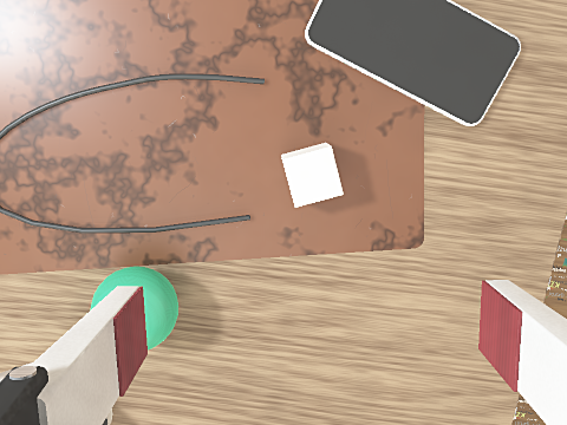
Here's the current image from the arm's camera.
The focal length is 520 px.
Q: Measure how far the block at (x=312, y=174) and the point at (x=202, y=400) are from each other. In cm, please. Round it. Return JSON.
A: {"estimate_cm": 23}
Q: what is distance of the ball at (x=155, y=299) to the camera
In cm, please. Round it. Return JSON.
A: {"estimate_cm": 39}
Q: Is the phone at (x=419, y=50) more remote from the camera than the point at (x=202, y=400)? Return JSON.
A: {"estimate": false}
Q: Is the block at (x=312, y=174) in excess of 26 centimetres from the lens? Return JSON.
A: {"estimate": true}
